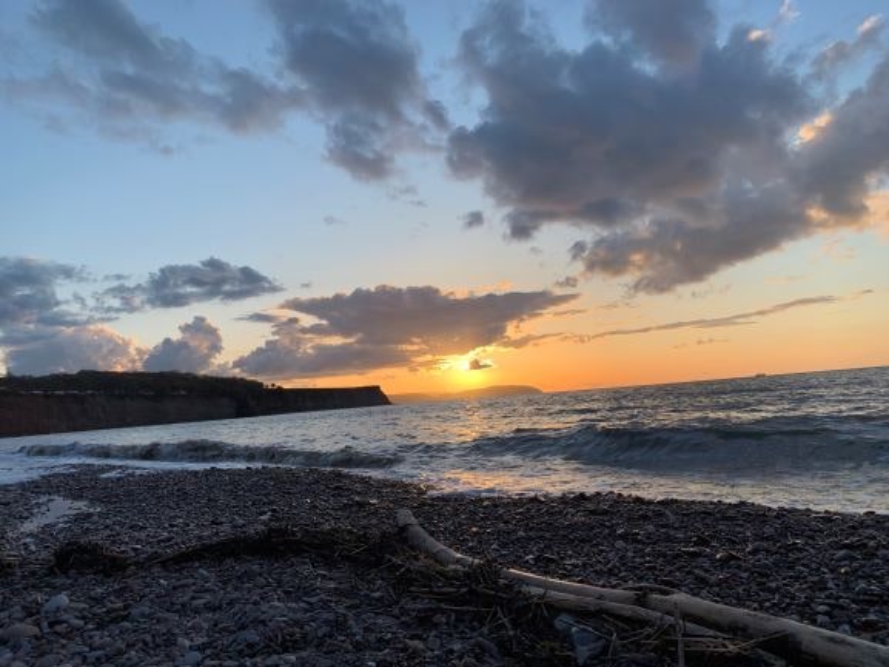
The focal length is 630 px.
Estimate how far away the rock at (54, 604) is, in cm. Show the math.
Opposite edges: (42, 611), (69, 597)
Real size ≈ 26.1 cm
Size in the image = √((69 − 42)² + (611 − 597)²) = 30 px
Depth = focal length × real size ÷ size in the image = 630 × 26.1 ÷ 30 = 548.1 cm
